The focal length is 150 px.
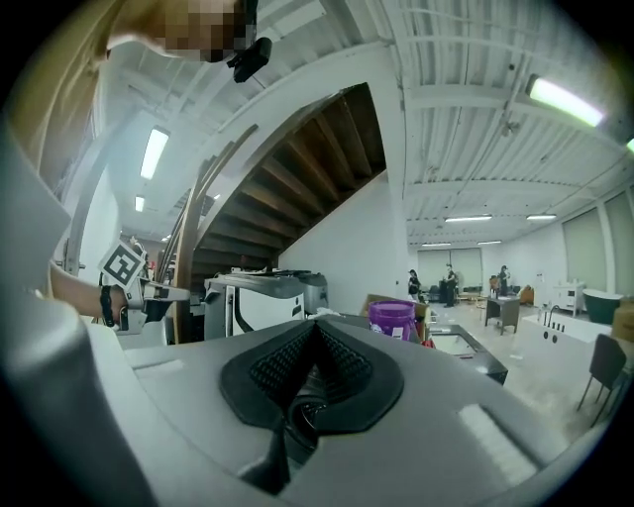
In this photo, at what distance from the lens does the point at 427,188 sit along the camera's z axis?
81.84 inches

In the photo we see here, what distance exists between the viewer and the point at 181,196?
2.109 m

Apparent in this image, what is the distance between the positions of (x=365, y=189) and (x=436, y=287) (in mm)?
4552

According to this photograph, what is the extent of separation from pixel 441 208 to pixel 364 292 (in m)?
2.859

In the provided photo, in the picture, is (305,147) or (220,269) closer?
(305,147)

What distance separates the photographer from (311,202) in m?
1.724

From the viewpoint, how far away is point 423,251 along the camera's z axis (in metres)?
4.528

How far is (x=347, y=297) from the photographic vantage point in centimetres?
181.4

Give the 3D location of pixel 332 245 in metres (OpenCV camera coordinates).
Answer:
(0.191, -0.020, 1.984)

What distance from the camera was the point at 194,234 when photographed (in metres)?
1.327

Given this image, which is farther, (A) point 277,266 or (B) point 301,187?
(A) point 277,266

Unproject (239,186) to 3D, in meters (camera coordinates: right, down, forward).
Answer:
(-0.638, -0.486, 1.085)

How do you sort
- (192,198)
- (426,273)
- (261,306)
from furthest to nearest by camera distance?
1. (426,273)
2. (192,198)
3. (261,306)

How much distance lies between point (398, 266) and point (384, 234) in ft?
1.498

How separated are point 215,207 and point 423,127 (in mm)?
2237

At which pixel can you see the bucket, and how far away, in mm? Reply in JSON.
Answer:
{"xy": [394, 319], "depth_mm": 413}

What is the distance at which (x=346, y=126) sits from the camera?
1.100 meters

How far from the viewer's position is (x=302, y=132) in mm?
1042
